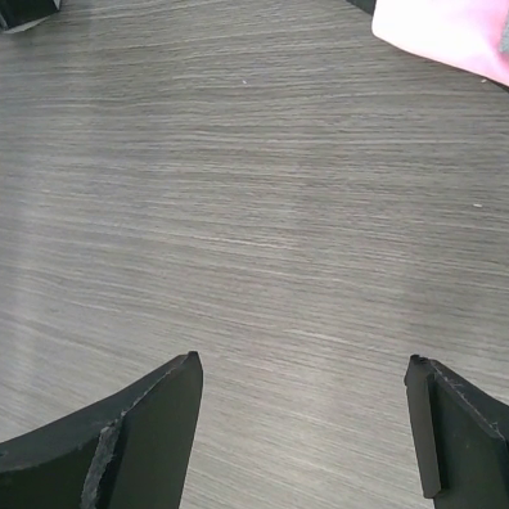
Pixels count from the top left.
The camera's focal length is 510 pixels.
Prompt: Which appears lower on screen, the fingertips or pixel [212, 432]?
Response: Pixel [212, 432].

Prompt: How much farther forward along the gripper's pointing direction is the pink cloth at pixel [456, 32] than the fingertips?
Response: About 176mm.

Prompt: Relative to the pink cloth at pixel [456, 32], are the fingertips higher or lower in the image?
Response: Lower.

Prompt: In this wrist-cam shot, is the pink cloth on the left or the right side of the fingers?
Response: Right.

